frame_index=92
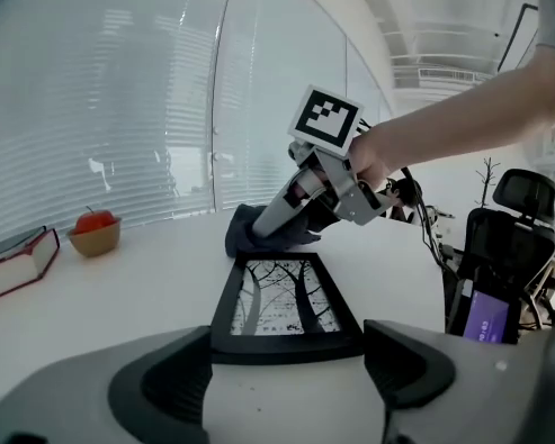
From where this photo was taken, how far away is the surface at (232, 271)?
18.9 centimeters, roughly.
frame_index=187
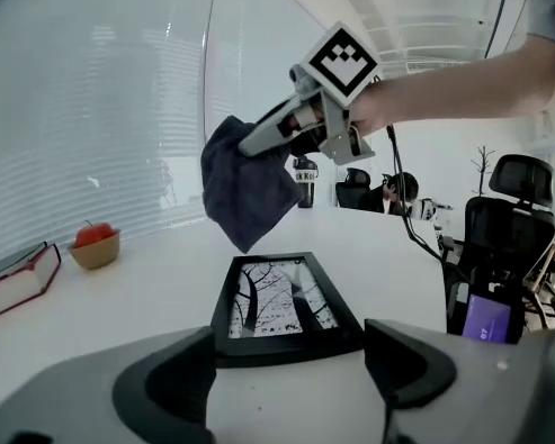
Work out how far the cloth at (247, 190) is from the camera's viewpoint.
The camera is 22.5 centimeters from the cloth at (247, 190).
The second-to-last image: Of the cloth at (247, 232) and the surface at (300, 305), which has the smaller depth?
That's the surface at (300, 305).
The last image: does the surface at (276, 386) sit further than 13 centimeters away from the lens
no
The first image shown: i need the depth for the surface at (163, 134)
The surface at (163, 134) sits about 44.5 centimeters away.
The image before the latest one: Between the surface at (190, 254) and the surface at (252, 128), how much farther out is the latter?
Depth difference is 39.2 centimeters.
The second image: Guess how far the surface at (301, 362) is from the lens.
The surface at (301, 362) sits about 9.4 centimeters away.
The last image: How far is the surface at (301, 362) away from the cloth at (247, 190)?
Estimated: 20.0 centimeters.
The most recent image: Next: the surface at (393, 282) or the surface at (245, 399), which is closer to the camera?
The surface at (245, 399).
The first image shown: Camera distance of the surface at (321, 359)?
The depth is 9.3 centimeters.
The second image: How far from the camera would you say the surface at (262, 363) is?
Roughly 8.9 centimeters.
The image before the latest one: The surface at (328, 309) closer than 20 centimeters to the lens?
yes
